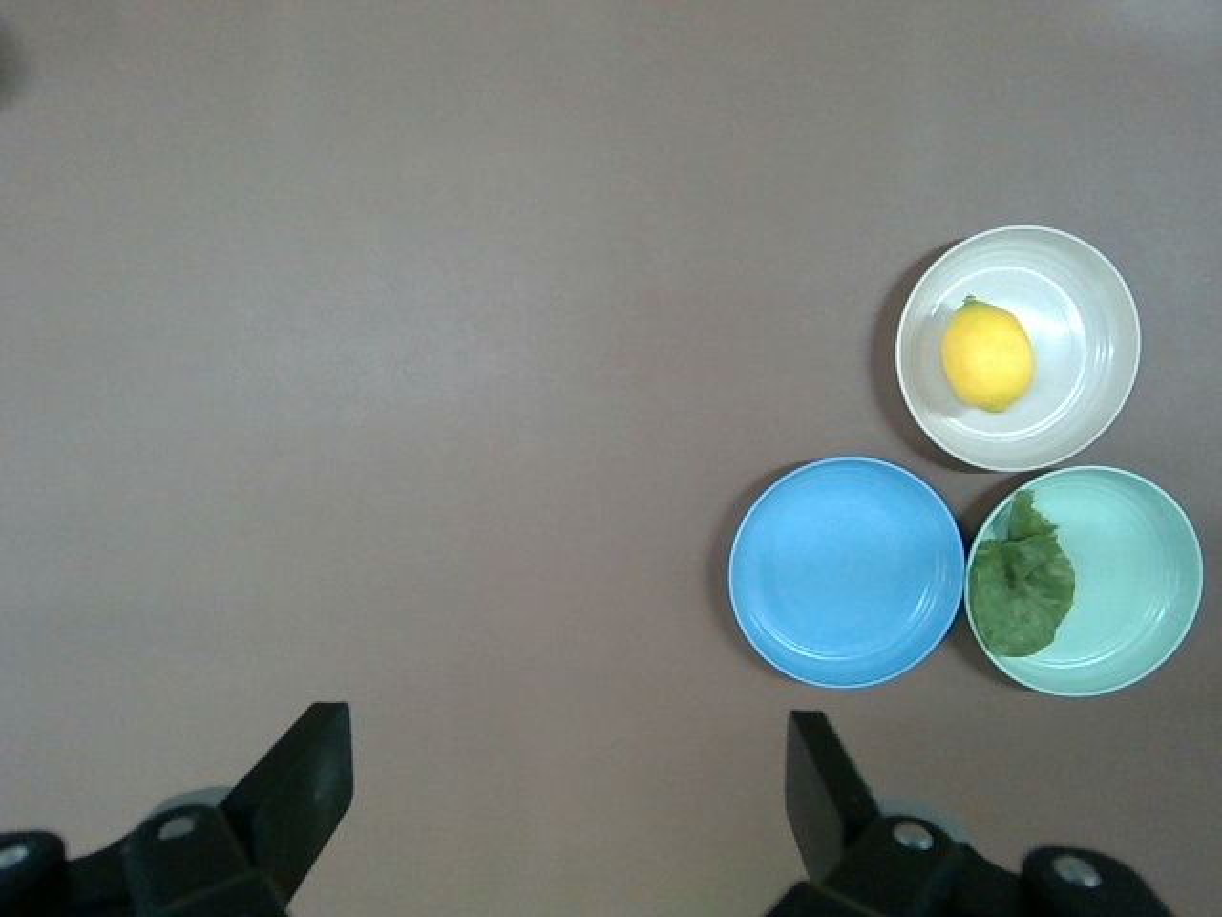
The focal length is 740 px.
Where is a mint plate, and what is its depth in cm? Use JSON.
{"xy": [1135, 583], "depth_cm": 63.0}
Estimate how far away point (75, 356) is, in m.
0.639
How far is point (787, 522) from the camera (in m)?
0.632
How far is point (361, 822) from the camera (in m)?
0.675
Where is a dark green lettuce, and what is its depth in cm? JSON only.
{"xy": [1020, 589], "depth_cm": 62.5}
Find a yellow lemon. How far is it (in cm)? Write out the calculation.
Location: (988, 358)
Edges: (965, 402), (1009, 313)
Apparent span = sqrt((1009 - 965)^2 + (402 - 313)^2) = 99 px
Physical span ≈ 7.5 cm
Distance from the camera = focal length * physical span / apparent span = 740 * 7.5 / 99 = 56.1 cm
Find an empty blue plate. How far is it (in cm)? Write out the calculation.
Location: (846, 572)
Edges: (728, 573), (963, 573)
Apparent span = 963 - 728 = 235 px
Physical span ≈ 19.7 cm
Distance from the camera = focal length * physical span / apparent span = 740 * 19.7 / 235 = 62.0 cm
